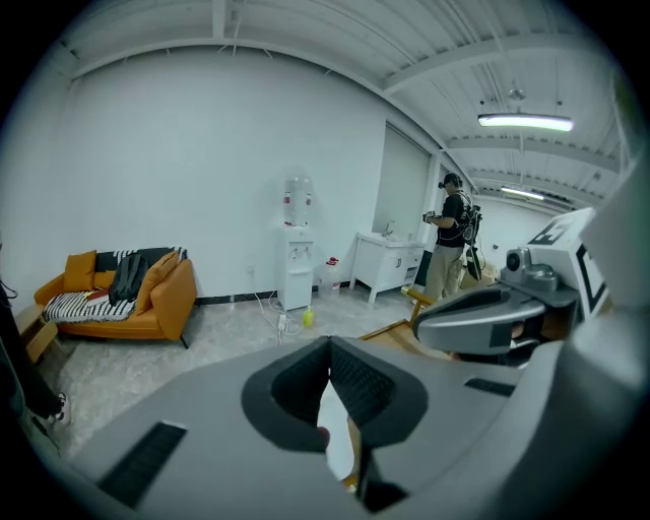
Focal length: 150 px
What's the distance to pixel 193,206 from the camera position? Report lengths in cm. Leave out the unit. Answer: 104.1
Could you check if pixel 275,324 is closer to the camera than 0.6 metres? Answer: no
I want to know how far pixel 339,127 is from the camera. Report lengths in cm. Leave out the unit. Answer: 137.4
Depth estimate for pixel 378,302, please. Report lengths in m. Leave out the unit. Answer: 1.899
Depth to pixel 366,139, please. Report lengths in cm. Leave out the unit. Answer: 156.6
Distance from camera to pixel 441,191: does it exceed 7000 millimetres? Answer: no
